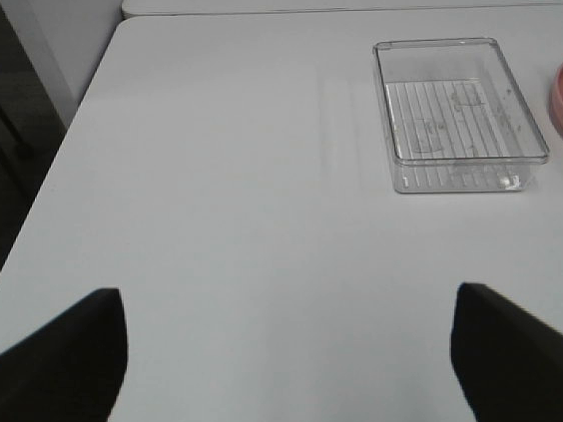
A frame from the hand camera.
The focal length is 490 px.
If you stretched a string from the point at (5, 206) straight to the point at (55, 324), how long would it be?
[1] 30.8 in
[2] 61.9 in
2

From the point at (371, 327), how far is the point at (134, 381)?
[1] 2.5 in
[2] 3.6 in
[3] 5.0 in
[4] 7.1 in
4

Give the depth of the point at (5, 206) relative to the camera.
[1] 30.2 in
[2] 57.9 in
2

